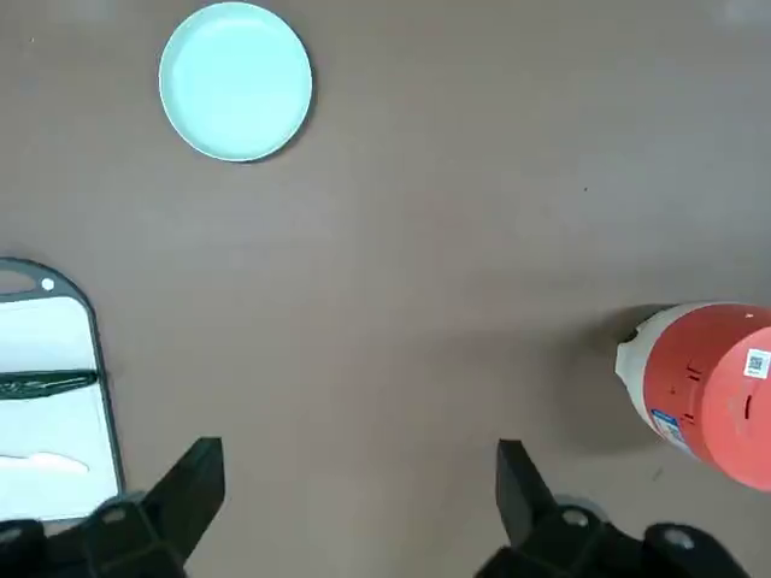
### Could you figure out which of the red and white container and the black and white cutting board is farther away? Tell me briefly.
I think the black and white cutting board.

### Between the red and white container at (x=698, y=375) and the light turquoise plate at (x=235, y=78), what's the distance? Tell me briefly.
roughly 23.8 in

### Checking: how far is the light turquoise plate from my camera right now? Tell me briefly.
It's about 22.4 in away.

